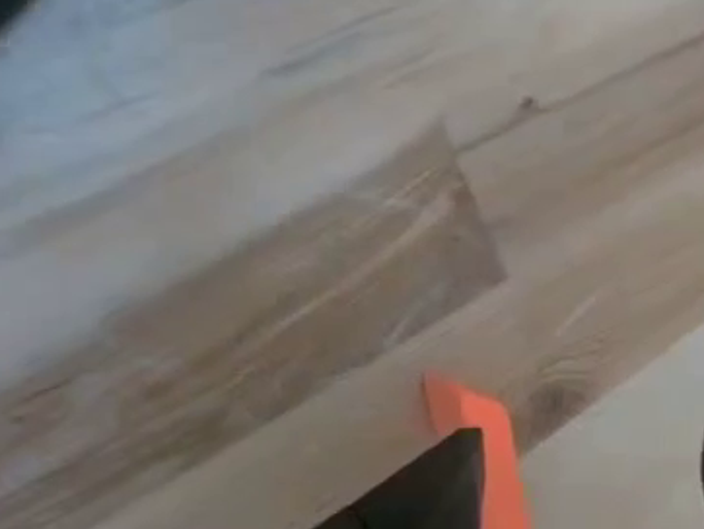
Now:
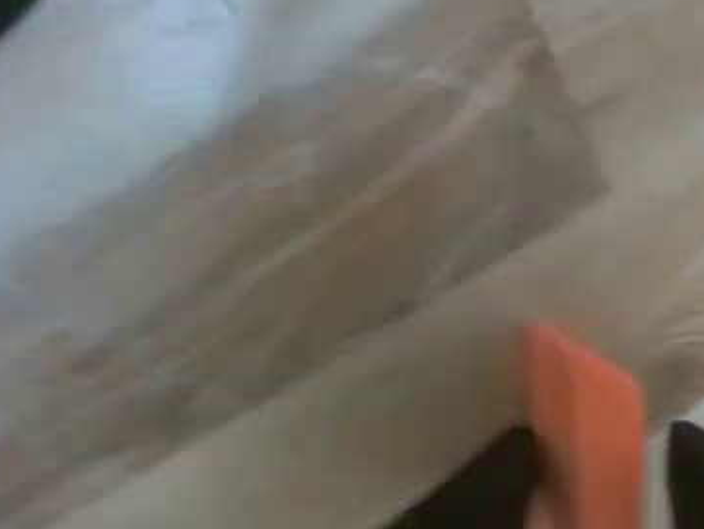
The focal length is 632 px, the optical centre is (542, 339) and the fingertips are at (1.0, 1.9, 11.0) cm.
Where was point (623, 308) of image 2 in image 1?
[516, 354]
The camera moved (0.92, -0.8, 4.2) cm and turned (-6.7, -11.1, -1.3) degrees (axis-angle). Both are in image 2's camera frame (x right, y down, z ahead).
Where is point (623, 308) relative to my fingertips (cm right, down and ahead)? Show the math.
Same point in image 1: (516, 354)
Lens distortion: small
With the camera's turn undone = (516, 354) rotated by (6.7, 11.1, 1.3) degrees = (640, 280)
Parallax in y = 280 - 308 = -28 px
Pixels from centre = 280 - 339 = -59 px
Depth = (focal length × move down - pixels from centre × move ahead) / parallax = (632 × (-0.8) - (-59) × 4.2) / (-28) = (-505.6 - (-247.8)) / (-28) = -257.8 / (-28) = 9.2 cm
Right of the camera = (x - centre x) × depth / focal length = (623 - 542) × 9.2 / 632 = 1.2 cm
Down from the camera = (y - centre y) × depth / focal length = (308 - 339) × 9.2 / 632 = -0.5 cm
Offset = (right, down, depth) - fingertips = (1.2, -0.5, 9.2) - (1.0, 1.9, 11.0) = (0.2, -2.4, -1.8) cm
Would closing now pinch that exact spot? no
